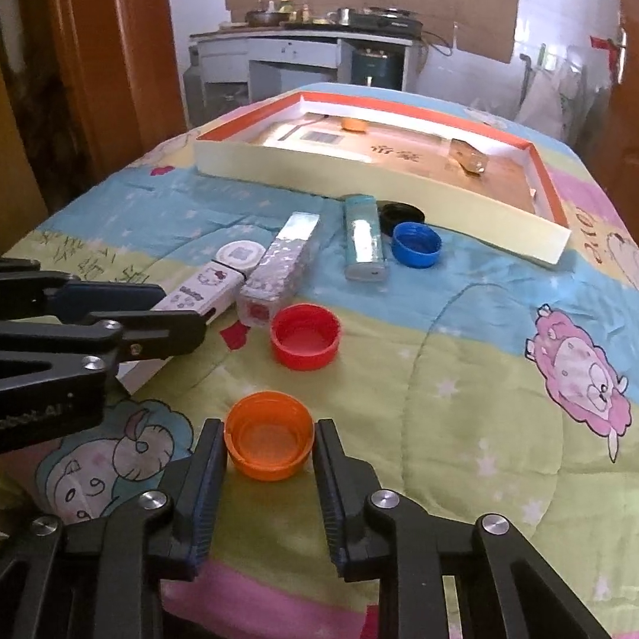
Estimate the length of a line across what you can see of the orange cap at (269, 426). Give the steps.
Physical size ≈ 3.0 cm
Endpoints: (269, 391), (269, 481)
Size in the image = 481 − 391 = 90 px
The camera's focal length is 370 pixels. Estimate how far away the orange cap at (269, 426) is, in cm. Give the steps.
Depth = focal length × physical size / size in the image = 370 × 3.0 / 90 = 12.3 cm
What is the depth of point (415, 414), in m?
0.139
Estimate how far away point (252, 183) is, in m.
0.277
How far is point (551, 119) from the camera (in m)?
0.909
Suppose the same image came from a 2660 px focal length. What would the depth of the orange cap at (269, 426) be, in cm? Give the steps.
Depth = focal length × physical size / size in the image = 2660 × 3.0 / 90 = 88.7 cm
